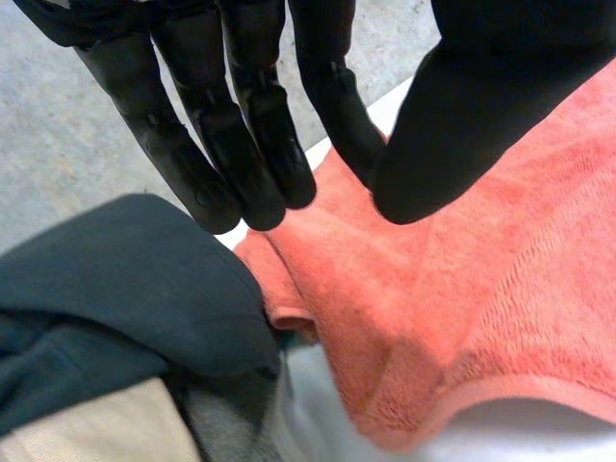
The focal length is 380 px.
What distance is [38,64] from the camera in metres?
0.498

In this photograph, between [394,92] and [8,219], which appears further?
[394,92]

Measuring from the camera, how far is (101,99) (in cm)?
53.8

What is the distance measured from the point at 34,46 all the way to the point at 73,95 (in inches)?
2.71

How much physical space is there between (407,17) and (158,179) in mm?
570

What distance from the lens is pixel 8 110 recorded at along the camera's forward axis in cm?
49.5

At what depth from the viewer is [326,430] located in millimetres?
205

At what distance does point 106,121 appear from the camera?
548 millimetres

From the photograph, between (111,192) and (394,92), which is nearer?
(111,192)

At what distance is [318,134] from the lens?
70.5cm

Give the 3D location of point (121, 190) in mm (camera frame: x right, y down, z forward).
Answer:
(-287, -68, 578)

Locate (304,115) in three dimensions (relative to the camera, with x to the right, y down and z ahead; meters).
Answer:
(-0.008, -0.215, 0.686)

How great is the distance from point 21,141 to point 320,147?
445 millimetres

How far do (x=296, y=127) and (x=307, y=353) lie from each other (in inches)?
20.13

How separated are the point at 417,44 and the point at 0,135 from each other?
2.395 ft

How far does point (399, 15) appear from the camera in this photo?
0.732 m

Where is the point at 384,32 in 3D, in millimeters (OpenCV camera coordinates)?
(146, -390, 724)

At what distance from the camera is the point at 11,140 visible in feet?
1.651

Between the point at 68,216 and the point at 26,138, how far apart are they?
117 millimetres

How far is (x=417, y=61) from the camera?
0.772 m
